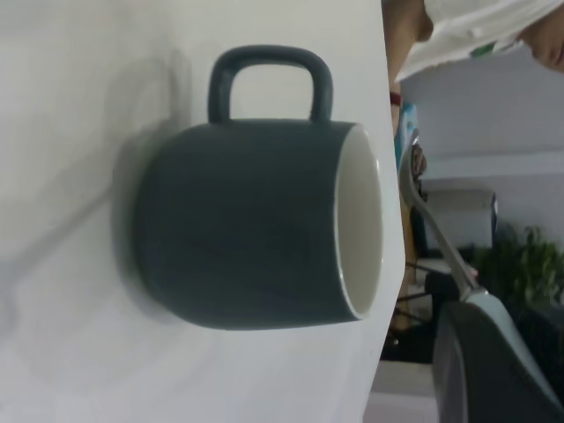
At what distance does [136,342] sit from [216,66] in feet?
0.421

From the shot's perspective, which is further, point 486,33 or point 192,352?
point 486,33

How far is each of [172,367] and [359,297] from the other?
97 millimetres

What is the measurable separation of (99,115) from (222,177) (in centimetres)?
5.4

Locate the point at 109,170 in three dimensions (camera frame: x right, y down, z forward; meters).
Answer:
(-0.071, -0.019, 0.216)

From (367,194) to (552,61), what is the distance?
1214mm

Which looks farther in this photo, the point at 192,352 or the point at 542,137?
the point at 542,137

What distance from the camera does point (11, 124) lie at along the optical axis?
174 mm

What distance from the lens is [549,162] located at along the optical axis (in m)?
1.544

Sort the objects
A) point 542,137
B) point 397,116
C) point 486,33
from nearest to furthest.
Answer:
point 486,33 → point 397,116 → point 542,137

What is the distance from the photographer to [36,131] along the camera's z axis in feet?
0.602

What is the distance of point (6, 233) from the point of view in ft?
0.566

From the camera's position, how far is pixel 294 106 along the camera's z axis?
1.311 ft

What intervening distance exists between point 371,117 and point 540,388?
55.9cm

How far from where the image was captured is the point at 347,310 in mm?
204

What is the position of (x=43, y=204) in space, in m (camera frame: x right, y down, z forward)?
(-0.084, -0.005, 0.186)

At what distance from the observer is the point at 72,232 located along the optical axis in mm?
198

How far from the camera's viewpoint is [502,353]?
102mm

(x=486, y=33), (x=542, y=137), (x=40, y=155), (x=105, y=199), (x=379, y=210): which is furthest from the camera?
(x=542, y=137)

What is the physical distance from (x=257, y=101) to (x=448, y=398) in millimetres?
255

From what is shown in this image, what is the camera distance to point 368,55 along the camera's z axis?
619mm

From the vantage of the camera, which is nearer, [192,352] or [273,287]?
[273,287]

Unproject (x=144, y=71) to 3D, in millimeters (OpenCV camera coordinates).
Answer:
(-63, -64, 236)
